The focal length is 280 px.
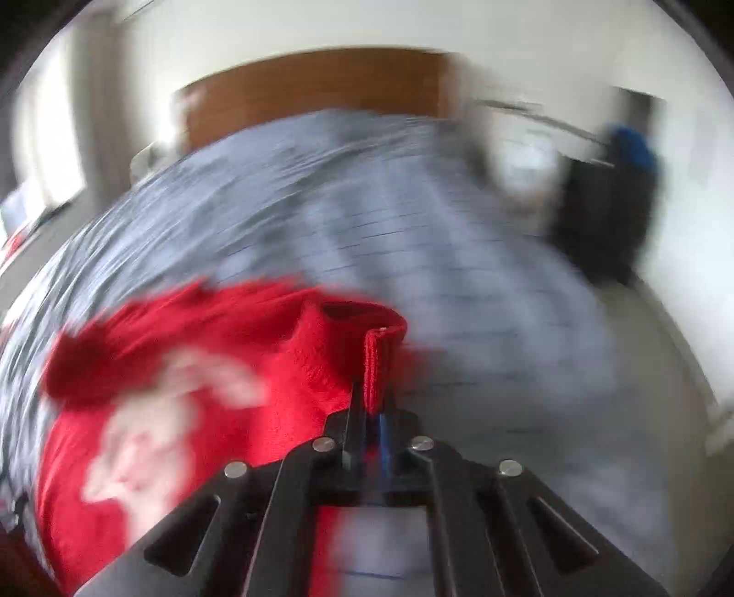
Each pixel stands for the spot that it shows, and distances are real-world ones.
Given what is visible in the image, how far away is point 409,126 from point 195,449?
141.2 cm

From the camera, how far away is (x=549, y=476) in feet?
0.518

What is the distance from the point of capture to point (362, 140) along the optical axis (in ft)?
3.392

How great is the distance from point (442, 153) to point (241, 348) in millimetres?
1124

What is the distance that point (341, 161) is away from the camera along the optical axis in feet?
2.647

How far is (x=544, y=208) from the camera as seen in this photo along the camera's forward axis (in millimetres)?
1234

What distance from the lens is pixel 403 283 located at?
0.324 meters

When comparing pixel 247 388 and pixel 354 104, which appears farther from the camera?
pixel 354 104

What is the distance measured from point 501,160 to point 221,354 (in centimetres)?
140.6

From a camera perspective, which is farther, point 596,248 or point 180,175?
point 596,248

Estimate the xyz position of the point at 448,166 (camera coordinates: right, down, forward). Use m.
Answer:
(0.268, -0.516, 0.858)

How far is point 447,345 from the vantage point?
10.03 inches

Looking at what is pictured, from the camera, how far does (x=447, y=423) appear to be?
0.670 ft

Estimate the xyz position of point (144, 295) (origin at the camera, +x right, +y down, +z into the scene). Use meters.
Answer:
(-0.332, -0.029, 0.315)

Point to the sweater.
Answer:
[380, 362]

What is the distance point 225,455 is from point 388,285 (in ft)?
0.791

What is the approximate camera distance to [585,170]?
1.023 m

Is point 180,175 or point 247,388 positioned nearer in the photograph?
point 247,388
